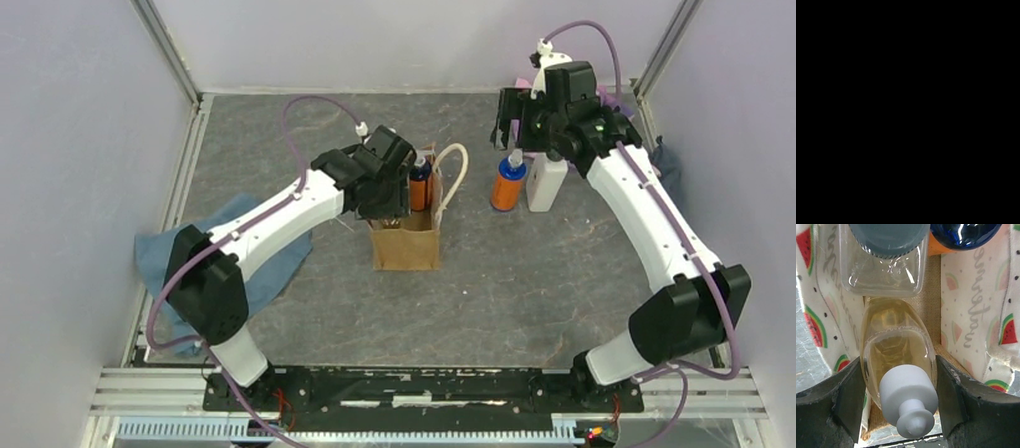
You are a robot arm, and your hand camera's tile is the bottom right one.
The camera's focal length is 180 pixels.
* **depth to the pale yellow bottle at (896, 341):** 11.8 cm
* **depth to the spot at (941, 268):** 25.4 cm
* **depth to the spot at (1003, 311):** 16.1 cm
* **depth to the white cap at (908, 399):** 9.4 cm
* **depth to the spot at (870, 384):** 12.0 cm
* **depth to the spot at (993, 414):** 5.2 cm
